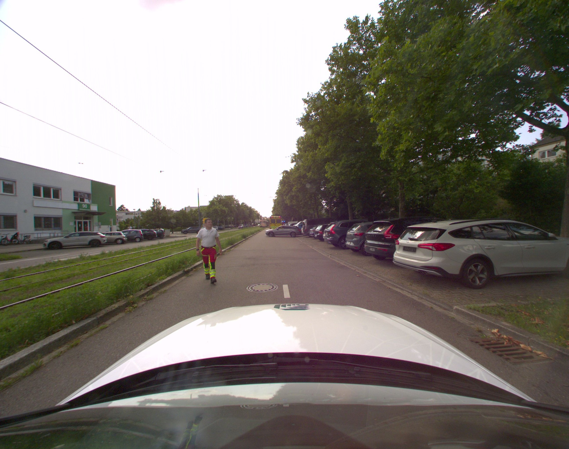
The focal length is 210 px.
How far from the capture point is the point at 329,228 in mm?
12584

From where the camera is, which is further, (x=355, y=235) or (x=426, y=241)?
(x=355, y=235)

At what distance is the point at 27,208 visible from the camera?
25.0 m

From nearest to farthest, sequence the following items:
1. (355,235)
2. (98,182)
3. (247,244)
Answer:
(355,235)
(247,244)
(98,182)

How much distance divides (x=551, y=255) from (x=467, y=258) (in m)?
2.16

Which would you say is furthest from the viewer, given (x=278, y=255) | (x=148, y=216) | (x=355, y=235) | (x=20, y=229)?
(x=148, y=216)

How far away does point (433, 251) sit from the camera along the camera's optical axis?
15.6ft

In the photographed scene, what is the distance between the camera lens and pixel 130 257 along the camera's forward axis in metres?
11.0

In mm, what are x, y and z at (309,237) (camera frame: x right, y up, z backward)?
(2264, -1583, -23300)

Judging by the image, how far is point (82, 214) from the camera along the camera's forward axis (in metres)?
30.8

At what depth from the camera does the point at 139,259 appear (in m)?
10.3

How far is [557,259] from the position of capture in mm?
4937

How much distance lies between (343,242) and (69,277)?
11.5 metres

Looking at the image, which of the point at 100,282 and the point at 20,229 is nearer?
the point at 100,282

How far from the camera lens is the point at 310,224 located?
23881mm

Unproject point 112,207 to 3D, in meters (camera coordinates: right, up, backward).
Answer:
(-31.54, 2.79, -38.06)

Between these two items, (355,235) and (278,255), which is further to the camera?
(278,255)

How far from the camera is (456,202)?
20.4 metres

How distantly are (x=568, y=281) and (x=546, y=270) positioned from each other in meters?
0.54

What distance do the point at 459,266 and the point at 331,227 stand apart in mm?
7922

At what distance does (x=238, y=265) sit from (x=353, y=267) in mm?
4228

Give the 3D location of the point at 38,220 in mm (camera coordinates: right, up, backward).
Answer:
(-34982, 409, -29791)

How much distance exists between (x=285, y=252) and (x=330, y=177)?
5993mm
